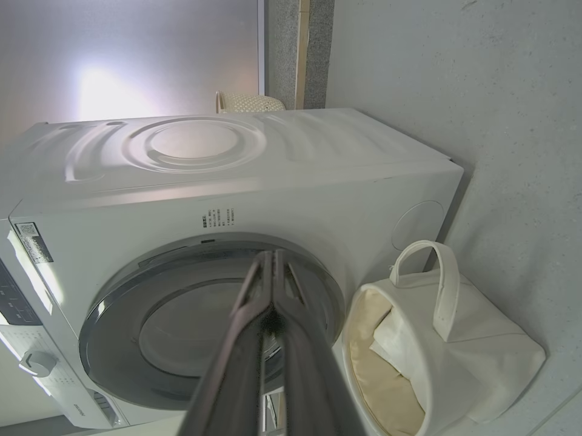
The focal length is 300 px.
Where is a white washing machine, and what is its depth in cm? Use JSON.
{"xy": [96, 237], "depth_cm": 36.9}
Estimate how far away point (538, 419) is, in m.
0.414
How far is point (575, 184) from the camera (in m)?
0.353
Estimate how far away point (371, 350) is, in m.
0.599
